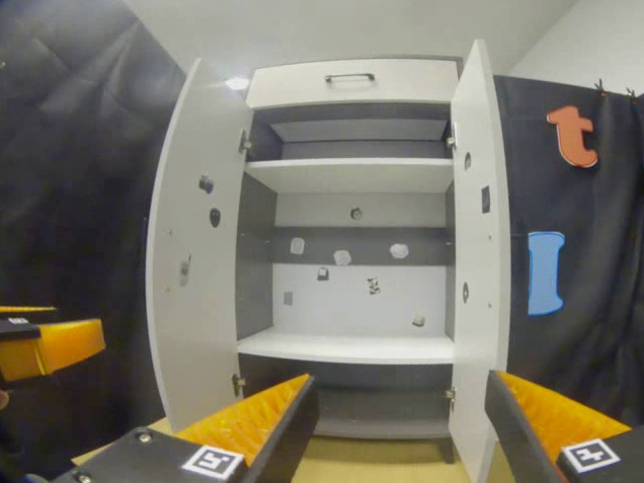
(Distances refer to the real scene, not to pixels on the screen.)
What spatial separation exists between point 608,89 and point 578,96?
17.66 inches

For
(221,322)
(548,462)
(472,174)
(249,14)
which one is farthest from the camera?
(249,14)

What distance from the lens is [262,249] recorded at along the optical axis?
879mm

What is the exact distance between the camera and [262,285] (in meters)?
0.871

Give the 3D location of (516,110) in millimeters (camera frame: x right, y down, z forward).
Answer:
(696, -569, 956)

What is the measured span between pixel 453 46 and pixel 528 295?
7.545 ft

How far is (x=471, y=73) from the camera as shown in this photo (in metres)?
0.437

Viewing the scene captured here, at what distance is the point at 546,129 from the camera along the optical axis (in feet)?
3.013

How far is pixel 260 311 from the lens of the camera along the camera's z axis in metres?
0.848

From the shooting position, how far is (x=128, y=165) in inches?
37.45

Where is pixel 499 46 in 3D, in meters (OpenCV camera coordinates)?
(1.307, -1.833, 1.874)

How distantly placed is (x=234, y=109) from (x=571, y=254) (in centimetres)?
111.9

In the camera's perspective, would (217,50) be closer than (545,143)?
No

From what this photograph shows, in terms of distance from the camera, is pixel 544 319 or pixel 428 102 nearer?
pixel 428 102

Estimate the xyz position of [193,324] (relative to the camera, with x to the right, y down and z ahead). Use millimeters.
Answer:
(-230, 158, 520)

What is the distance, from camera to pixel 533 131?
93.1cm

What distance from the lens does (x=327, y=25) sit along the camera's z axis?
6.162 ft

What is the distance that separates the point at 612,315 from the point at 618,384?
1.114 ft

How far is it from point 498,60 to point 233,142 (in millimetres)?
2624

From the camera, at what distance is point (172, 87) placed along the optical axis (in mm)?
999

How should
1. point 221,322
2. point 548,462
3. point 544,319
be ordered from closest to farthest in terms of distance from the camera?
point 548,462 < point 221,322 < point 544,319

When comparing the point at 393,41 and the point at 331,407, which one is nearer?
the point at 331,407

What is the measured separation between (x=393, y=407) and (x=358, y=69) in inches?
37.66
